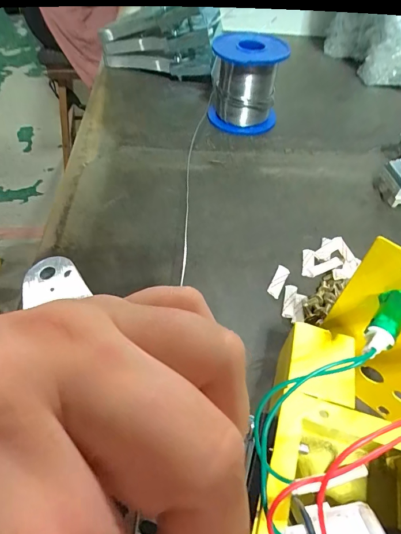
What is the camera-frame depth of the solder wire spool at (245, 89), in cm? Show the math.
Opposite edges: (249, 32), (249, 134)
Actual span parallel to the image plane ≈ 9.5 cm
Apparent span = 134 − 32 = 102 px
Focal length ≈ 350 px
Depth = focal length × actual span / apparent span = 350 × 9.5 / 102 = 32.6 cm
